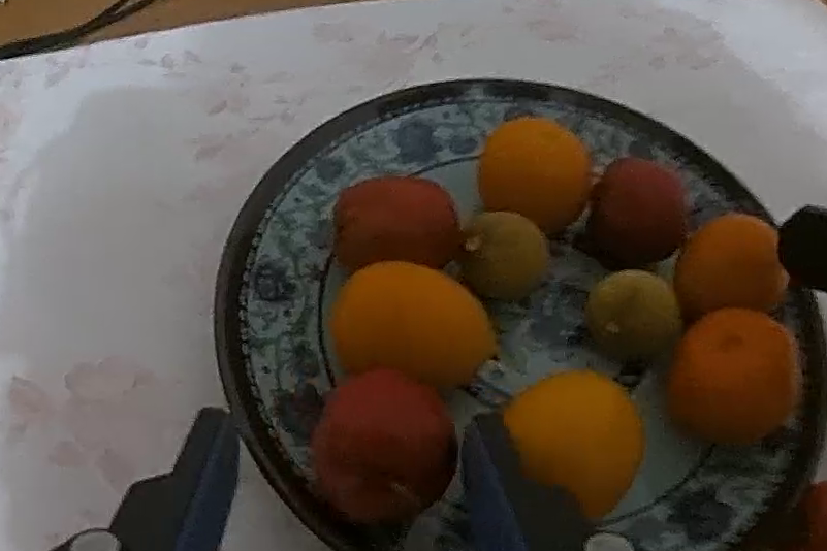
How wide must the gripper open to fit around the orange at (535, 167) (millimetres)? roughly 34 mm
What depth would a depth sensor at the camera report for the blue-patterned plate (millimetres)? roughly 131 mm
